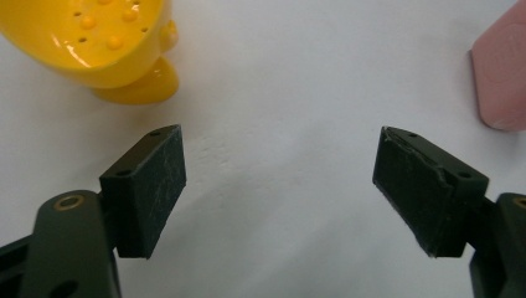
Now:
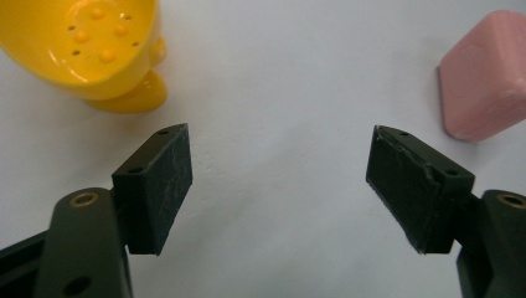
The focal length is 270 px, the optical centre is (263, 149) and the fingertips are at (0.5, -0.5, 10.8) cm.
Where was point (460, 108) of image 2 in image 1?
[498, 95]
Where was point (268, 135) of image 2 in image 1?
[287, 127]
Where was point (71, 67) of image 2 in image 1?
[77, 55]
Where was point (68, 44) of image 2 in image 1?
[74, 30]
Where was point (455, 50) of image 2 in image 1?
[494, 30]
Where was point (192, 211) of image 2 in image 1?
[208, 208]
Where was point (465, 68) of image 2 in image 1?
[507, 50]
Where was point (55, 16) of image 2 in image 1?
[60, 2]
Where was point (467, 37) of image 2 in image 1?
[506, 16]
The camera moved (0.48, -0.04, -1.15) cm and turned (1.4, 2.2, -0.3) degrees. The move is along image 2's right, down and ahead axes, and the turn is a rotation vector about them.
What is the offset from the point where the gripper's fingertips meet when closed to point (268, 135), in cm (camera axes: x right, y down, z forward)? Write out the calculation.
In image 1: (287, 127)
Lens distortion: small
Corrected for the turn = (287, 127) rotated by (-1.4, -2.2, 0.3) degrees = (277, 134)
Parallax in x = 277 - 268 = 9 px, too small to triangulate
Estimated depth ≈ 16.9 cm
Right of the camera = (x - centre x) · depth / focal length = (268 - 263) · 16.9 / 270 = 0.3 cm
Down from the camera = (y - centre y) · depth / focal length = (135 - 149) · 16.9 / 270 = -0.9 cm
Offset = (right, down, depth) - fingertips = (0.3, -0.9, 16.9) - (0.5, -0.5, 10.8) = (-0.2, -0.4, 6.1) cm
Is that point where the fingertips would close? no
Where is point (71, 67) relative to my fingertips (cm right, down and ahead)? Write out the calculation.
In image 1: (77, 55)
Lens distortion: small
Corrected for the turn = (77, 55) rotated by (-1.4, -2.2, 0.3) degrees = (63, 59)
Parallax in x = 63 - 71 = -8 px, too small to triangulate
Estimated depth ≈ 14.1 cm
Right of the camera = (x - centre x) · depth / focal length = (71 - 263) · 14.1 / 270 = -10.0 cm
Down from the camera = (y - centre y) · depth / focal length = (67 - 149) · 14.1 / 270 = -4.3 cm
Offset = (right, down, depth) - fingertips = (-10.0, -4.3, 14.1) - (0.5, -0.5, 10.8) = (-10.5, -3.8, 3.3) cm
Is that point where the fingertips would close? no
